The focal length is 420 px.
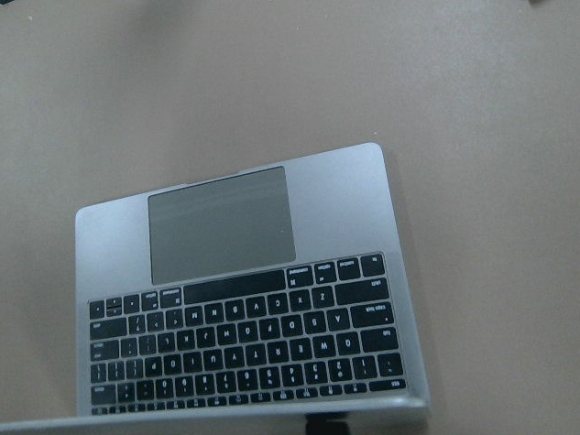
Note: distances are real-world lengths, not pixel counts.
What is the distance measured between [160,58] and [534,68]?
13.79 inches

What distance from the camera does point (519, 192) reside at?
323 mm

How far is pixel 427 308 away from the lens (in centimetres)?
32.5

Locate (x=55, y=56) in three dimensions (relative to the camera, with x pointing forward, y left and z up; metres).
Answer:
(0.485, 0.270, 0.185)

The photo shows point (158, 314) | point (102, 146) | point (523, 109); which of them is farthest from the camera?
point (102, 146)

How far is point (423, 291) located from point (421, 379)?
0.06m

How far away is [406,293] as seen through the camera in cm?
32.3

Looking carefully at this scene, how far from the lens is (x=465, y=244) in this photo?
1.070 ft

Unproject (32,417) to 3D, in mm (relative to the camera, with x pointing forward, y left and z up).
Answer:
(402, 245, -190)

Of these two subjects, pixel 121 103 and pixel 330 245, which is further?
pixel 121 103

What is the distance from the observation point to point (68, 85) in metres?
0.47

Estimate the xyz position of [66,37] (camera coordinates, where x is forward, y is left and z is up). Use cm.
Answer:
(48.6, 25.8, 20.8)

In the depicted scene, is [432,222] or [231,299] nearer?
[432,222]

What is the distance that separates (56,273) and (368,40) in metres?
0.38

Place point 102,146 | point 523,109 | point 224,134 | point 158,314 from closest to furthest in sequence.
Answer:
1. point 523,109
2. point 158,314
3. point 224,134
4. point 102,146

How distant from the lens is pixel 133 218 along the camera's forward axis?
40.4 cm

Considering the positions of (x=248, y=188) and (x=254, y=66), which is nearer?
(x=248, y=188)

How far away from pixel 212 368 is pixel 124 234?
15.2 cm

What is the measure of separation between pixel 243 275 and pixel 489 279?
0.19m

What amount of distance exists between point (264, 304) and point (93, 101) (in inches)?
11.56

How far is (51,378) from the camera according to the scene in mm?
405

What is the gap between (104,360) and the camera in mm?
382

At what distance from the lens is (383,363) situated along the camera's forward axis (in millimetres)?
317
